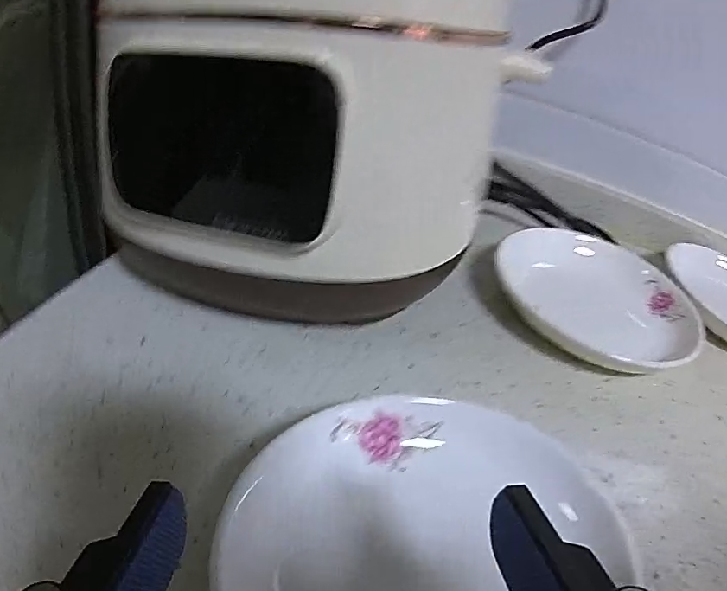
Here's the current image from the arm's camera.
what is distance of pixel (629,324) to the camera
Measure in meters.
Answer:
~0.331 meters
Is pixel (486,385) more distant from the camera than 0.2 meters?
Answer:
Yep
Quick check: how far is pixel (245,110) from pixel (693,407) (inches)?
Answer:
~11.3 inches
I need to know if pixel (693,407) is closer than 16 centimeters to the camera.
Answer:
Nope
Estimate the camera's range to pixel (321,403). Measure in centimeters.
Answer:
~23.4 centimeters
